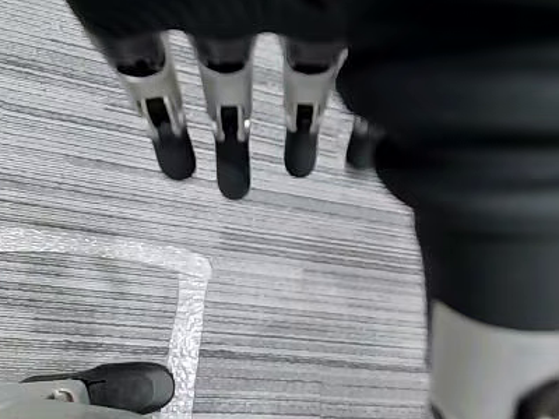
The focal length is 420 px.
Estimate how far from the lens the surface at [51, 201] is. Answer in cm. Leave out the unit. 54.4
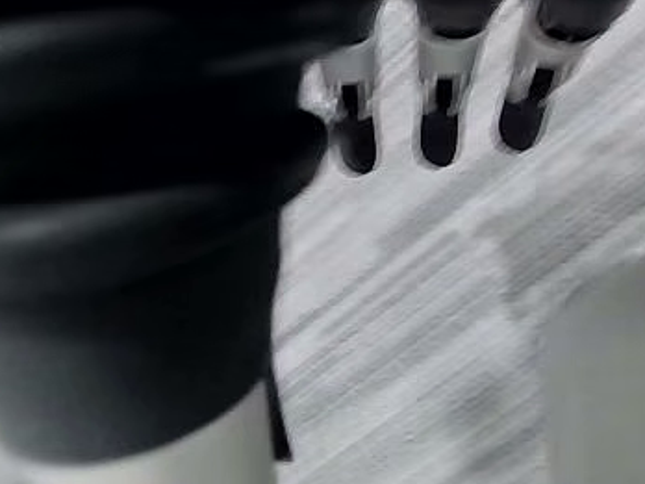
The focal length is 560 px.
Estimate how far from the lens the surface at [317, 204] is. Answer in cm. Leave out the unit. 65.5
